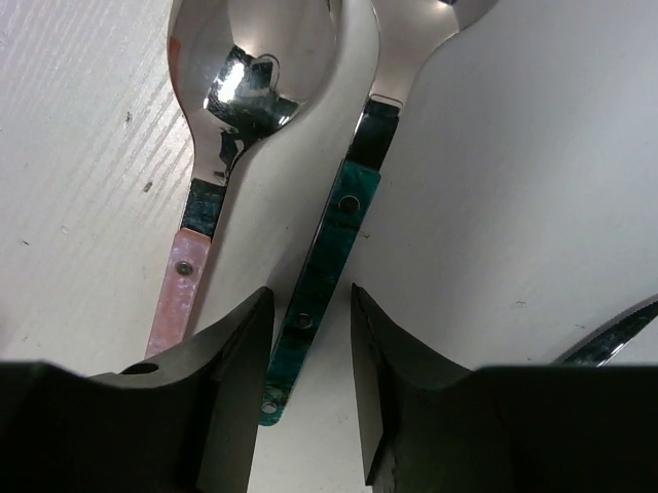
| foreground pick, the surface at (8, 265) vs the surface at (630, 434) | the surface at (630, 434) |
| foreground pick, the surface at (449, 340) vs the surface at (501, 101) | the surface at (501, 101) |
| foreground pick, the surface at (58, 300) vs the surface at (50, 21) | the surface at (50, 21) |
